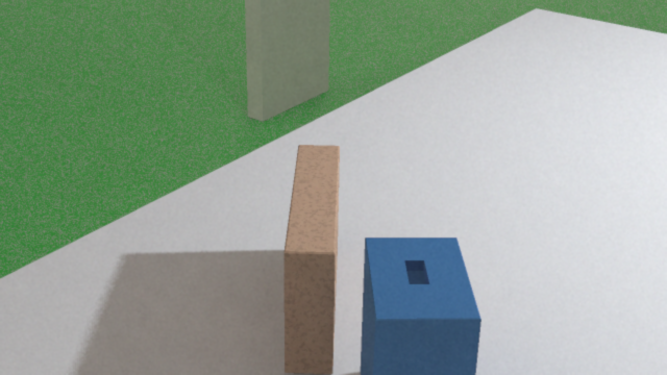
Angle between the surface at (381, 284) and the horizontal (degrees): 0
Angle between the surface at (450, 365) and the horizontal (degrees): 90
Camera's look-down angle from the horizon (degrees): 27
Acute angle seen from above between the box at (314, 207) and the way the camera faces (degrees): 1
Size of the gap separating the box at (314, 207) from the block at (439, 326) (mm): 14
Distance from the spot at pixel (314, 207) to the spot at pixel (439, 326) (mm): 124
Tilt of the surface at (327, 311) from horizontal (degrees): 90
